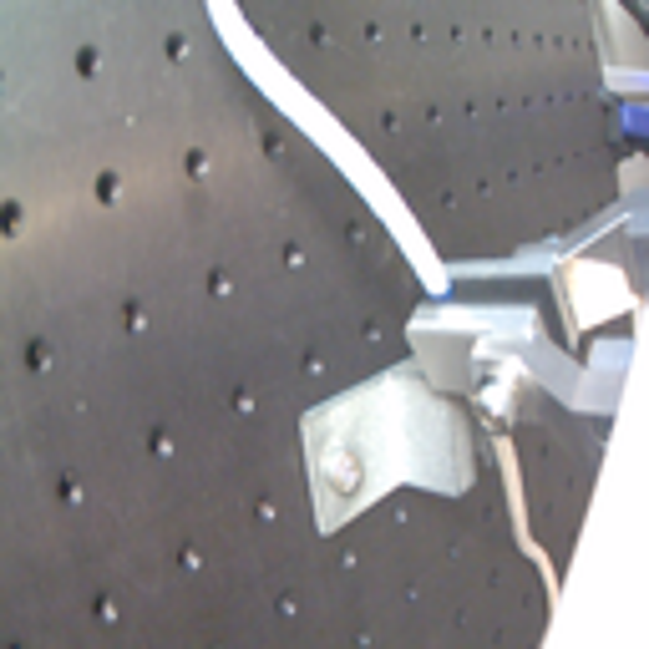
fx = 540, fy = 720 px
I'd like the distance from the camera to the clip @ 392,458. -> The picture puts the clip @ 392,458 at a depth of 18.2 cm.
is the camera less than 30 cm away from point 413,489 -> Yes
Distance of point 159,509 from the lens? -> Seen from the camera, point 159,509 lies at a depth of 13.6 cm.
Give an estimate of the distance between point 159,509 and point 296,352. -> The distance of point 159,509 from point 296,352 is about 5.4 cm.
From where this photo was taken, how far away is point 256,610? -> From the viewpoint of this photo, point 256,610 is 15.3 cm away.
